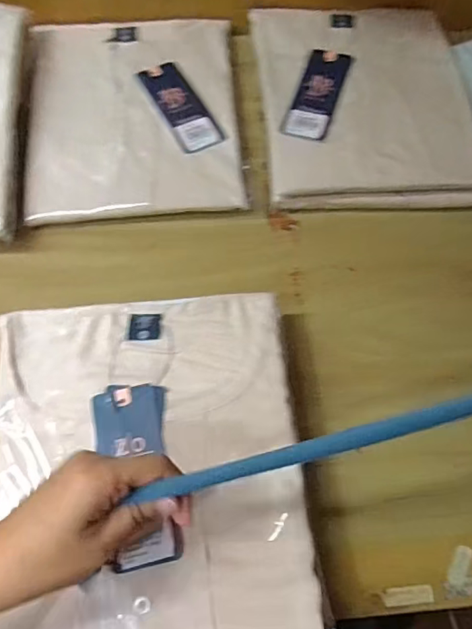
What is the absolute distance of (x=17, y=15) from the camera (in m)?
0.53

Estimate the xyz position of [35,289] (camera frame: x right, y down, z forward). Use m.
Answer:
(-0.182, -0.022, 0.474)

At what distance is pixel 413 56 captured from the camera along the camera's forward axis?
56.4cm

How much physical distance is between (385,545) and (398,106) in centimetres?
40.8

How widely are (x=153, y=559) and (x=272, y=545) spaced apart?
0.250 feet

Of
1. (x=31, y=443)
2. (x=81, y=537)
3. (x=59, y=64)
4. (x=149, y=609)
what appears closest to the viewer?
(x=81, y=537)

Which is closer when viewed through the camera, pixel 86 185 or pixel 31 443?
pixel 31 443

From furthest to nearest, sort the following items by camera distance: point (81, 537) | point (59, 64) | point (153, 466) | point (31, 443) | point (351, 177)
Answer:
point (59, 64), point (351, 177), point (31, 443), point (153, 466), point (81, 537)

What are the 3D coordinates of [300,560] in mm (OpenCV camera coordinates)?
(41, 157, 326)

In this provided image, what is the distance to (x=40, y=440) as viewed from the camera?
352 millimetres

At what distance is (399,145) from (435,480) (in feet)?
1.01

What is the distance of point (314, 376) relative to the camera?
0.45 metres

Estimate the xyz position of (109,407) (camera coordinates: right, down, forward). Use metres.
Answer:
(-0.089, 0.066, 0.364)

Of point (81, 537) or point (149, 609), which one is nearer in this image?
point (81, 537)

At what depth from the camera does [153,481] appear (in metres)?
0.26

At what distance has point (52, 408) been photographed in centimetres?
36.4

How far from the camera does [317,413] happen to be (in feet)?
1.42

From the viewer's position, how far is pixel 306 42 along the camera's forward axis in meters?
0.57

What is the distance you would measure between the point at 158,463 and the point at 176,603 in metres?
0.11

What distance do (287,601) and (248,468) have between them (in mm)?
107

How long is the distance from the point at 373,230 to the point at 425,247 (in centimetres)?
5.1

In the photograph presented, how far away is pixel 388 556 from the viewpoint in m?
0.40
